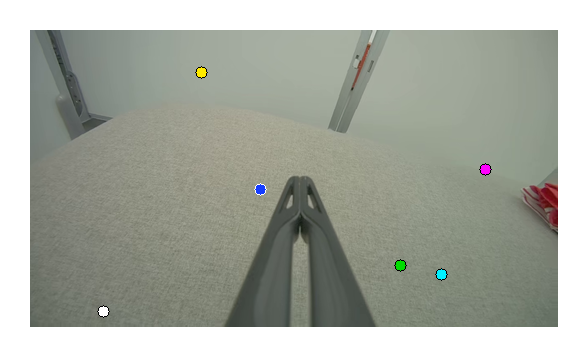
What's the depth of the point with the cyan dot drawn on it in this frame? 0.214 m
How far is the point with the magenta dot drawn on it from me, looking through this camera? 0.833 m
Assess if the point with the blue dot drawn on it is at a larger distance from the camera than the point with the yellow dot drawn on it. no
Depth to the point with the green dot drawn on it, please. 0.212 m
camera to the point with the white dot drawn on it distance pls 0.136 m
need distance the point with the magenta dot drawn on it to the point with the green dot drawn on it 0.948 m
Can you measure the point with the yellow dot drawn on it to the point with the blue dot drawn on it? 0.642 m
